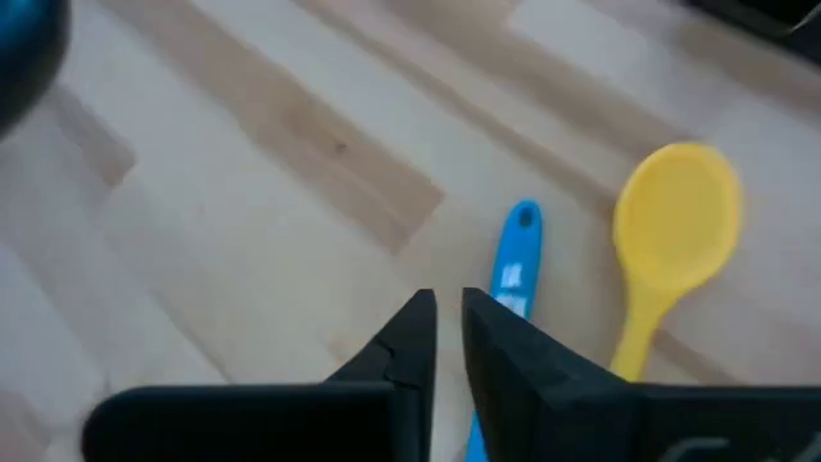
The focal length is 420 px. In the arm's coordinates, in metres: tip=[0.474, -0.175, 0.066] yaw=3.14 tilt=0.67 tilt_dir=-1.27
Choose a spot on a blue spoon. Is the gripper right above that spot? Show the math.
Blue spoon: at (515, 277)
Spot straight below the gripper: (478, 326)
Gap right in the image ≈ 0.017 m
Gap up in the image ≈ 0.019 m
Image right, in the arm's axes = (cos(yaw), sin(yaw)) = (cos(3.14), sin(3.14)) = (-1.000, 0.002)
Image up, in the arm's axes = (-sin(yaw), cos(yaw)) = (-0.002, -1.000)
Move = gap right × image right + gap up × image up = 0.017 × (-1.000, 0.002) + 0.019 × (-0.002, -1.000) = (-0.017, -0.019) m
Target = tip + move = (0.474, -0.175) + (-0.017, -0.019) = (0.457, -0.194) m
Distance to move = √((-0.017)² + (-0.019)²) = 0.025 m
Lined up (within 0.02 m)? 0.025 ≥ 0.02, so no
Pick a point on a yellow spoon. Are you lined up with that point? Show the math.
Yellow spoon: at (667, 231)
Spot straight below the gripper: (478, 326)
Gap right in the image ≈ 0.079 m
Gap up in the image ≈ 0.035 m
Image right, in the arm's axes = (cos(yaw), sin(yaw)) = (cos(3.14), sin(3.14)) = (-1.000, 0.002)
Image up, in the arm's axes = (-sin(yaw), cos(yaw)) = (-0.002, -1.000)
Move = gap right × image right + gap up × image up = 0.079 × (-1.000, 0.002) + 0.035 × (-0.002, -1.000) = (-0.079, -0.035) m
Target = tip + move = (0.474, -0.175) + (-0.079, -0.035) = (0.395, -0.210) m
Distance to move = √((-0.079)² + (-0.035)²) = 0.086 m
Lined up (within 0.02 m)? 0.086 ≥ 0.02, so no
